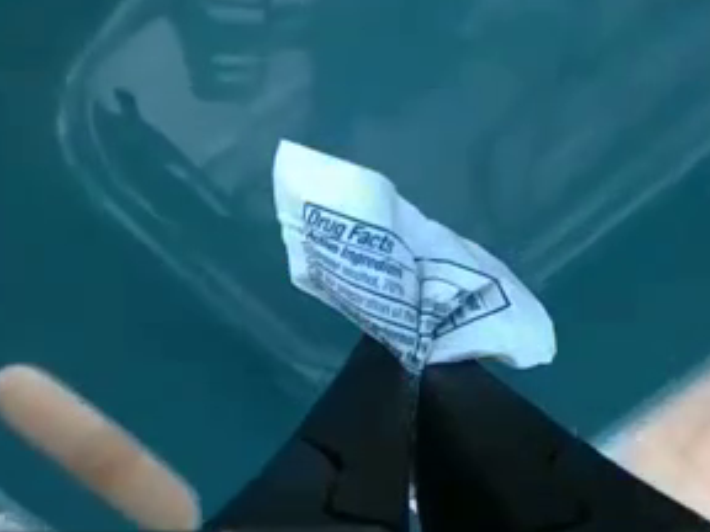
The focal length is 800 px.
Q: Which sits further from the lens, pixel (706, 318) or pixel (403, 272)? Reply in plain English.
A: In terms of distance to the camera, between pixel (403, 272) and pixel (706, 318) the larger belongs to pixel (706, 318).
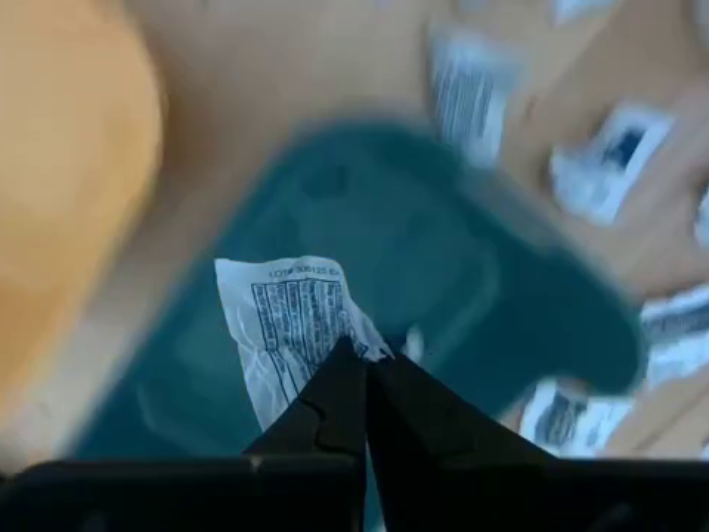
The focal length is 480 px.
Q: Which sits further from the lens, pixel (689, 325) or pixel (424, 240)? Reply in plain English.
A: In terms of distance to the camera, between pixel (424, 240) and pixel (689, 325) the larger belongs to pixel (689, 325).
